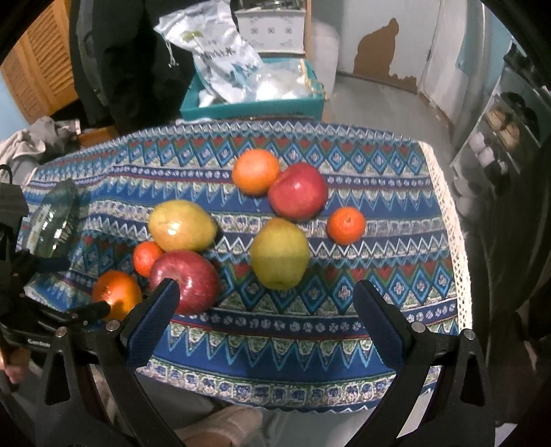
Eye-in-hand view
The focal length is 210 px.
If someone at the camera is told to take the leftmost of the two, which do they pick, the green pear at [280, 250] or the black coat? the black coat
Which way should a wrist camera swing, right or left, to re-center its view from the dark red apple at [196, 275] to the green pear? right
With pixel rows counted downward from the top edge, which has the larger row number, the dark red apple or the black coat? the dark red apple
